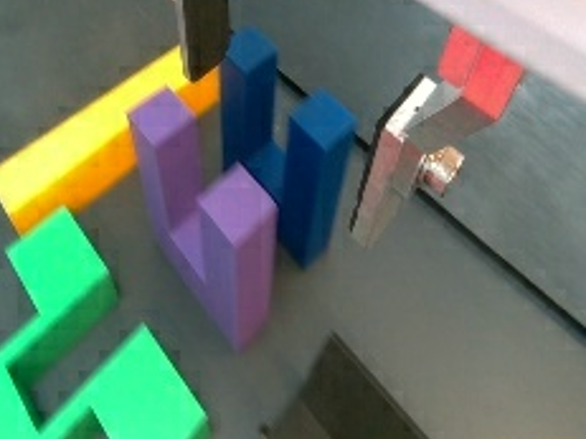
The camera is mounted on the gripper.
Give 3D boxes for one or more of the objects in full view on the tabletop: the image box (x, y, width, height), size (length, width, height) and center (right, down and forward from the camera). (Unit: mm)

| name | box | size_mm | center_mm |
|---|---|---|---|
| purple U-shaped block | [129, 89, 148, 261] | [99, 34, 100] | [-57, 5, 257] |

